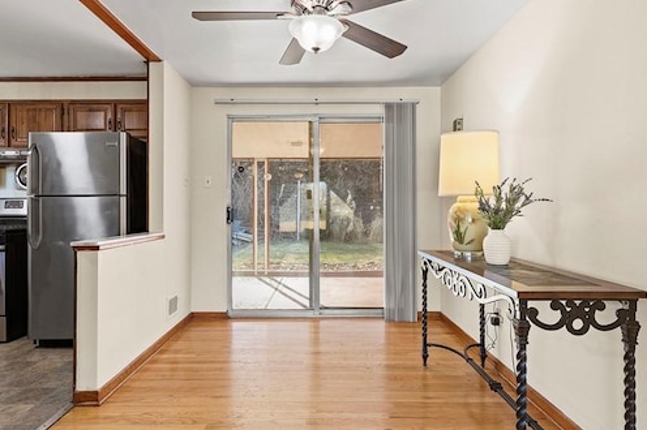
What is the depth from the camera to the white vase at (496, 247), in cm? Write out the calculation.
Edges: (496, 229), (496, 265)
Real size across the view ~ 19.1 cm
Size in pixels = 265 - 229 = 36 px
Focal length ~ 450 px
Distance from the camera = focal length * real size / size in pixels = 450 * 19.1 / 36 = 238.8 cm
